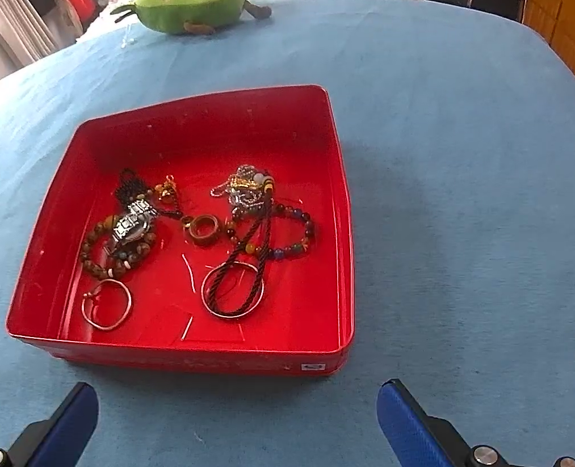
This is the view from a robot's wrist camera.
<question>Between the spot at pixel [144, 185] and the silver watch @ [131, 225], which is nearer the lens? Answer in a sentence.</question>
<answer>The silver watch @ [131, 225] is closer to the camera.</answer>
<question>From where the camera sits, does the spot at pixel [488, 182] lie nearer than the spot at pixel [145, 360]?</question>
<answer>nope</answer>
<question>How far apart, point to point, are the silver watch @ [131, 225] and the spot at pixel [144, 185] (meters)? Answer in a sentence.</question>
<answer>They're about 0.06 meters apart.</answer>
<question>Tell me how far into the scene the spot at pixel [466, 201] sits, measured from the camera. (Unit: meters) Tell me briefly.</question>
<answer>About 0.30 meters.</answer>
<question>How far away from the viewer does the spot at pixel [78, 36] sit (meters)? Answer in a sentence.</question>
<answer>The depth is 1.73 meters.</answer>
<question>How much distance separates the camera from the spot at pixel [337, 181] (meters)? Tell me briefly.</question>
<answer>0.27 meters or so.</answer>
<question>How far does the camera sit from the spot at pixel [192, 431] (meters)? Tell me briefly.</question>
<answer>0.21 meters or so.</answer>
